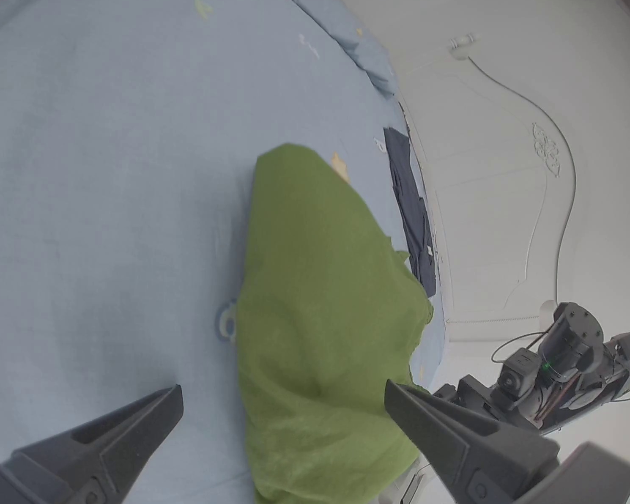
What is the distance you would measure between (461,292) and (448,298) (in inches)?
2.26

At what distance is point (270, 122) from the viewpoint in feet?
0.544

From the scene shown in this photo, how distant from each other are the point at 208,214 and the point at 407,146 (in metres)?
0.679

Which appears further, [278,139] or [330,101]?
[330,101]

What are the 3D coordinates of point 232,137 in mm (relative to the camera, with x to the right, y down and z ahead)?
(-52, -77, 131)

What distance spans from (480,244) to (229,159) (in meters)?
0.925

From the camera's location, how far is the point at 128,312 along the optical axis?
6.7 cm

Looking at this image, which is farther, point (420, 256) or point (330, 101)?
point (420, 256)

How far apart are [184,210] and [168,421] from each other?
0.312ft

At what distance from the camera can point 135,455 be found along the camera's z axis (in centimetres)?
3.5

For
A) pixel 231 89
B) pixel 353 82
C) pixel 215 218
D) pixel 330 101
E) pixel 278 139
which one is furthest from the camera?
pixel 353 82

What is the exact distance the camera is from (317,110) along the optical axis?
0.789ft

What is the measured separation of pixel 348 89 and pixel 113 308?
1.551 feet

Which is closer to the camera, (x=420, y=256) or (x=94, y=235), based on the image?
(x=94, y=235)

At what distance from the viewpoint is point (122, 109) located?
0.245ft

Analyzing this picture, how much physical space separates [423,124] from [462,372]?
1055 millimetres

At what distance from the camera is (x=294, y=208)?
4.26 inches

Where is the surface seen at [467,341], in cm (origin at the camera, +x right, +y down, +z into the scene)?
(60.0, 32.2, 72.6)

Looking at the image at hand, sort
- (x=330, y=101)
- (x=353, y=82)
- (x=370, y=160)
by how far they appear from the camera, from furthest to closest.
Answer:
1. (x=353, y=82)
2. (x=370, y=160)
3. (x=330, y=101)

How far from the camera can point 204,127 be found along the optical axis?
4.49 inches

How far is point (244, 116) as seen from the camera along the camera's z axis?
143 millimetres

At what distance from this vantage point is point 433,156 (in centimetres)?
87.9

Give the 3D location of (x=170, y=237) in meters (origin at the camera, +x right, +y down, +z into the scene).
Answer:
(-0.066, -0.008, 0.088)
